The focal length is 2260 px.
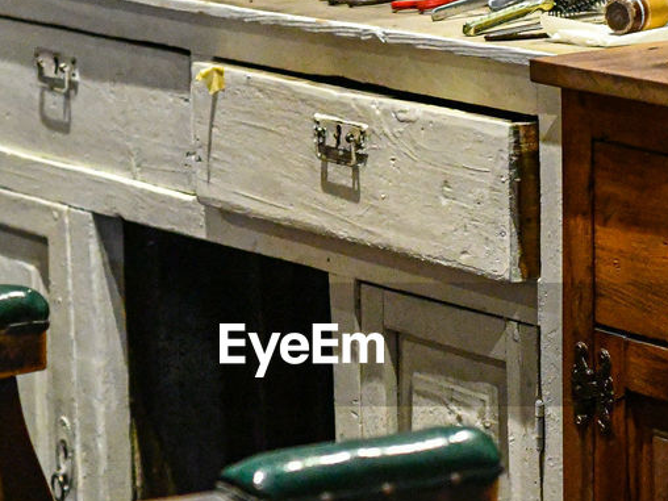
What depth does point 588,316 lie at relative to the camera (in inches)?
88.8

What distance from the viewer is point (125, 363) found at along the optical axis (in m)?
3.06

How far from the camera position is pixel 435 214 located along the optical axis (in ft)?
8.00

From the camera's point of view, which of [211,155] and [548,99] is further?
[211,155]

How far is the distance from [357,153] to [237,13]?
26 cm

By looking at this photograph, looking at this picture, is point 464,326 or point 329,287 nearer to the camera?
point 464,326

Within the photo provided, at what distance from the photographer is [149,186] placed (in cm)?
290

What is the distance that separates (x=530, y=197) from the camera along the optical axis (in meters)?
2.33

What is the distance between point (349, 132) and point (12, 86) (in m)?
0.73

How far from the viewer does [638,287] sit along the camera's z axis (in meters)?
2.19

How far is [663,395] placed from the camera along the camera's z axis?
2178mm

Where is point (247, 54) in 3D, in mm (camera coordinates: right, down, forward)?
(-102, -232, 2693)

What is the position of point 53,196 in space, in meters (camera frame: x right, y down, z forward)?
(-0.38, -0.07, 3.07)

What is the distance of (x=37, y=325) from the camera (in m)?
1.81

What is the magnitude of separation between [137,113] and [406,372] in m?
0.54

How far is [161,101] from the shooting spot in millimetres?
2852

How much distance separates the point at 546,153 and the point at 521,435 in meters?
0.33

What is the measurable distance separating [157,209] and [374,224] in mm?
447

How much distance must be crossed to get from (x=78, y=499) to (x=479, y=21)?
1079 millimetres

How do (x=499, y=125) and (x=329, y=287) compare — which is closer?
(x=499, y=125)

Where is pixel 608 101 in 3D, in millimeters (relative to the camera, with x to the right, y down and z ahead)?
(266, -144, 2188)
